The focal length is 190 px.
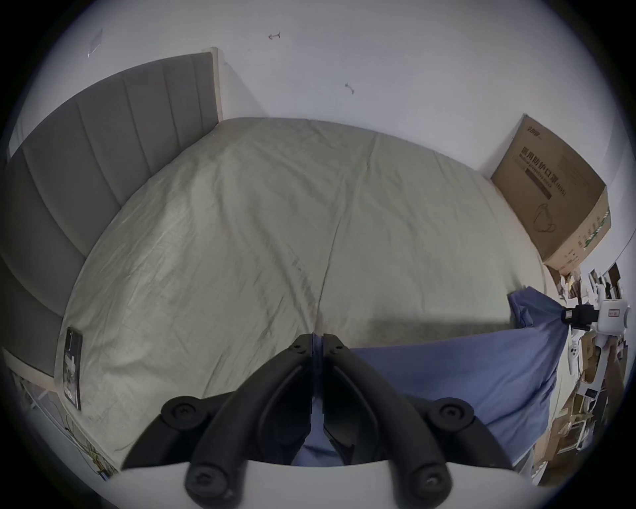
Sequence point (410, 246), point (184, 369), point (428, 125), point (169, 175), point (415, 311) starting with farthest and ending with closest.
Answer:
point (428, 125), point (169, 175), point (410, 246), point (415, 311), point (184, 369)

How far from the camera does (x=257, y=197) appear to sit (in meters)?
0.330

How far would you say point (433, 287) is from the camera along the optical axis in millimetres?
263

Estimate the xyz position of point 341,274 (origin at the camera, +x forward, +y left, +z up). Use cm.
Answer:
(25.8, -3.2, -2.7)

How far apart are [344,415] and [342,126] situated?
33.19 inches

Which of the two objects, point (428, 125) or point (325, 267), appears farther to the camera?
point (428, 125)

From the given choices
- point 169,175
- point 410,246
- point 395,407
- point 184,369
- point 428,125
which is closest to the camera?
point 395,407

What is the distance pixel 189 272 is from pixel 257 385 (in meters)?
0.238

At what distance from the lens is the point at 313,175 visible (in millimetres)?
393

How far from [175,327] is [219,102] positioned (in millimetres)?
930

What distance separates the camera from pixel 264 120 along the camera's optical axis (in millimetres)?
636

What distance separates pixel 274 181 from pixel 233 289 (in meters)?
0.242

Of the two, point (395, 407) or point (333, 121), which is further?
point (333, 121)

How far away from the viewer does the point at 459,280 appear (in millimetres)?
277

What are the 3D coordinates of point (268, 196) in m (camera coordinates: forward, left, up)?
(0.335, 0.094, 0.110)

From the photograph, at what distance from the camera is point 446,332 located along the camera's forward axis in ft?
0.725

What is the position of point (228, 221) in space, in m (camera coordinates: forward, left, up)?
(0.289, 0.151, 0.057)

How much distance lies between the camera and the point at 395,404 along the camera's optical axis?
0.152 ft

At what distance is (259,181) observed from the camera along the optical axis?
362mm

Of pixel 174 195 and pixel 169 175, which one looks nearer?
pixel 174 195

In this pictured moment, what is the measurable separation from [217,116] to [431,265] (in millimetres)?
979

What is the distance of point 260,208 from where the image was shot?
1.030 ft

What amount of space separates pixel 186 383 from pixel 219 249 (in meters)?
0.191
